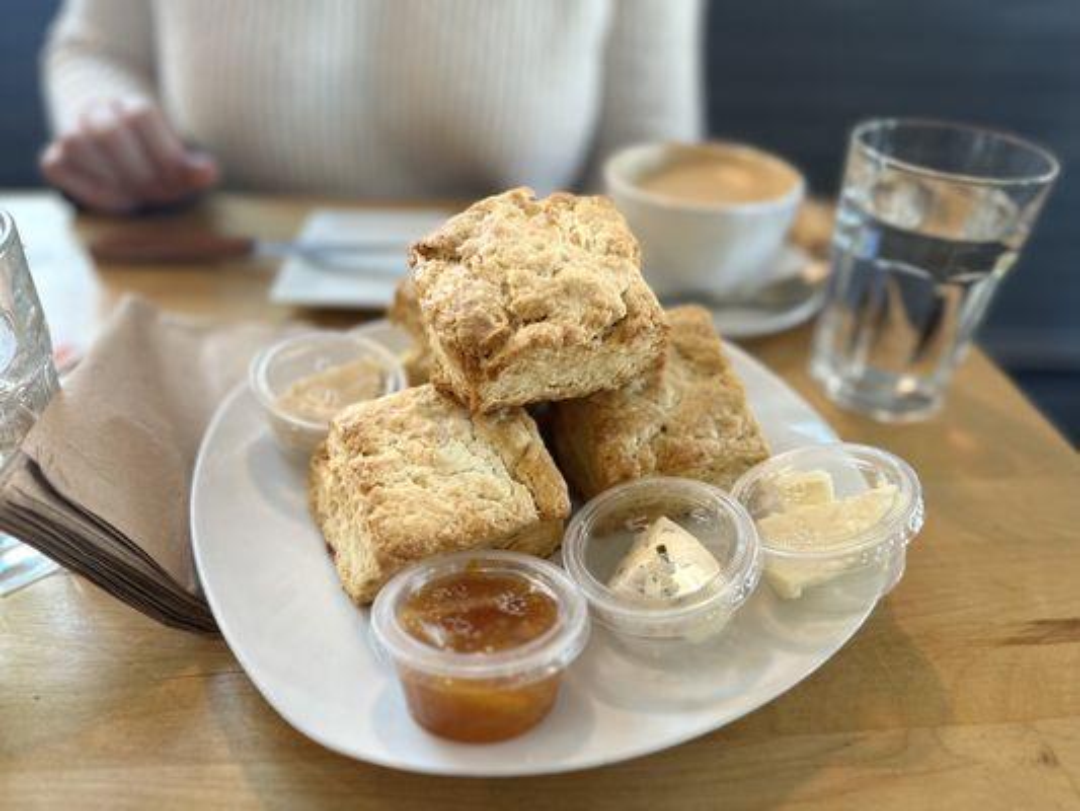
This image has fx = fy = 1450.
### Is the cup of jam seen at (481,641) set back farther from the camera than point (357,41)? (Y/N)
N.

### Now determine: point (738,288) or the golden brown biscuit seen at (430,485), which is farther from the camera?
point (738,288)

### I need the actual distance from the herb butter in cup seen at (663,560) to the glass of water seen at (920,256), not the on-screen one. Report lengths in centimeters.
21.5

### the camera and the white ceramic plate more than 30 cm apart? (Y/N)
Y.

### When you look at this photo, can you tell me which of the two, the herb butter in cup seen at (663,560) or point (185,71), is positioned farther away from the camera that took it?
point (185,71)

